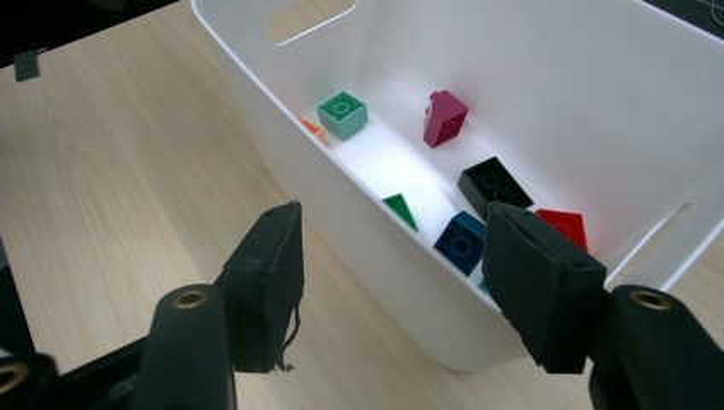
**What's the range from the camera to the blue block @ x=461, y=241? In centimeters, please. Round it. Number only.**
26

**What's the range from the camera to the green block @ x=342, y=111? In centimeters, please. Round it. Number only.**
33

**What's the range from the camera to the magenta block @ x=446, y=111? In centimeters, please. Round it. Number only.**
30

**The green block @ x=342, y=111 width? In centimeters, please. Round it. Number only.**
4

